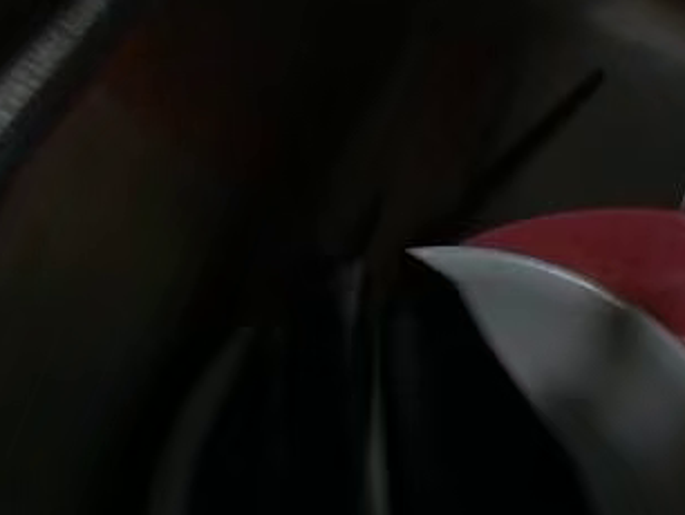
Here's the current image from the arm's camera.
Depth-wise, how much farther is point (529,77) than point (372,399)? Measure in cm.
Approximately 29.4 cm
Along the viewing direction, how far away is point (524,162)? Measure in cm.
Approximately 37.0 cm
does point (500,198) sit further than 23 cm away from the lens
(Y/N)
Y
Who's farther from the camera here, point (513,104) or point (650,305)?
Point (513,104)
